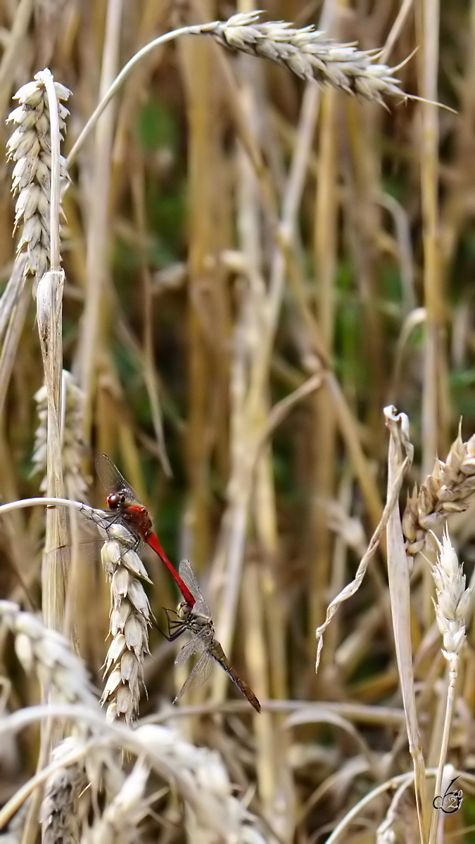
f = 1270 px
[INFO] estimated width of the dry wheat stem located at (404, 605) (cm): 0.4
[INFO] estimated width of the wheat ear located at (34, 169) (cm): 1.3
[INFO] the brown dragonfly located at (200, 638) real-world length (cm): 4.9
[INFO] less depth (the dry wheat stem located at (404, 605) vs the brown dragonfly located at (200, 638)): dry wheat stem
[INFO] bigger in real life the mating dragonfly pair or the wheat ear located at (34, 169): mating dragonfly pair
